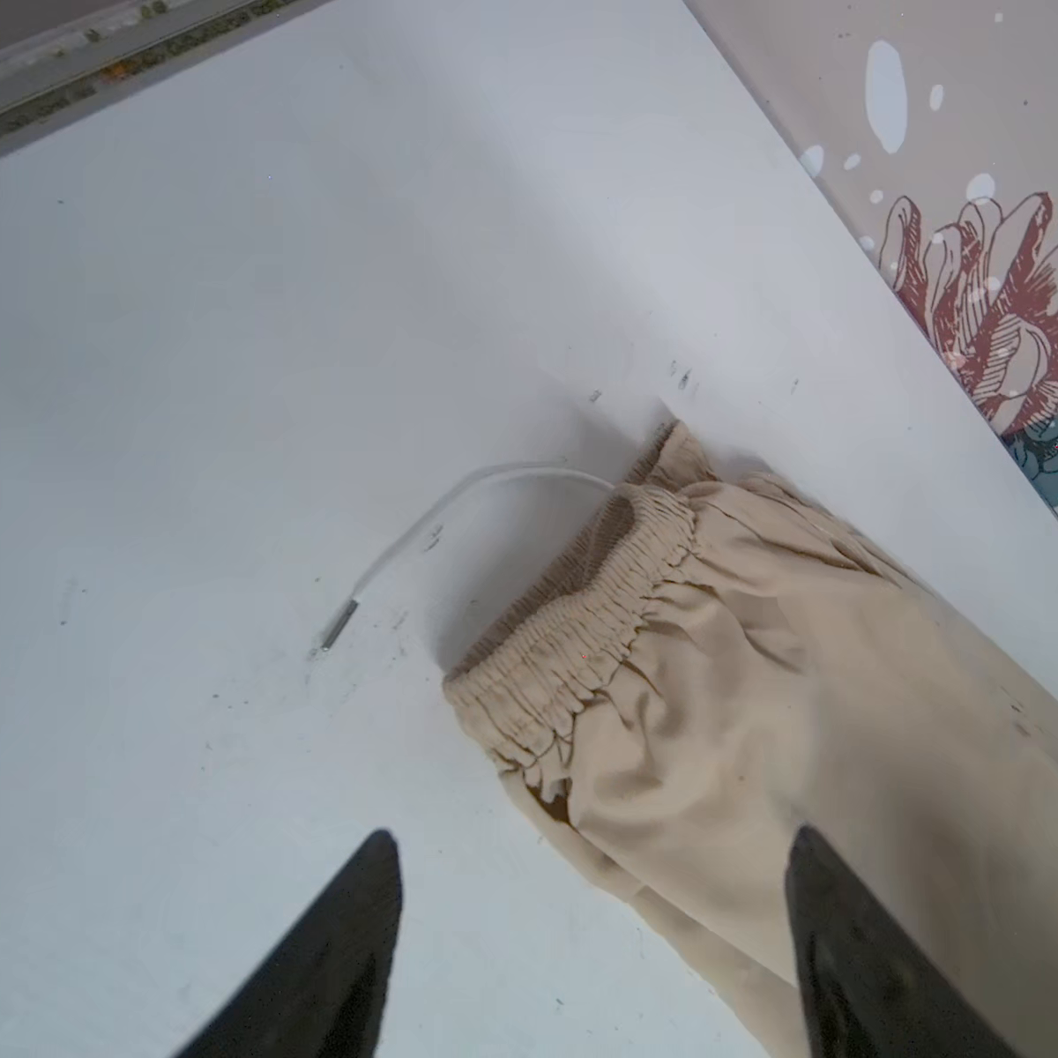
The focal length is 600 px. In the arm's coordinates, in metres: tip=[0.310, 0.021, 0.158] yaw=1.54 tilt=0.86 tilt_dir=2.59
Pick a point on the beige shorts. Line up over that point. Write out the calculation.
Beige shorts: at (801, 715)
Going straight down, the gripper lands at: (381, 761)
Gap right in the picture ≈ 0.187 m
Gap up in the picture ≈ 0.010 m
Picture right, in the arm's axes = (cos(yaw), sin(yaw)) = (cos(1.54), sin(1.54)) = (0.031, 1.000)
Picture up, in the arm's axes = (-sin(yaw), cos(yaw)) = (-1.000, 0.031)
Move = gap right * picture right + gap up * picture up = 0.187 * (0.031, 1.000) + 0.010 * (-1.000, 0.031) = (-0.004, 0.187) m
Goal = tip + move = (0.310, 0.021) + (-0.004, 0.187) = (0.306, 0.208) m
Length of the move = sqrt((-0.004)^2 + 0.187^2) = 0.187 m
Lined up before moving (within 0.02 m)? 0.187 >= 0.02, so no
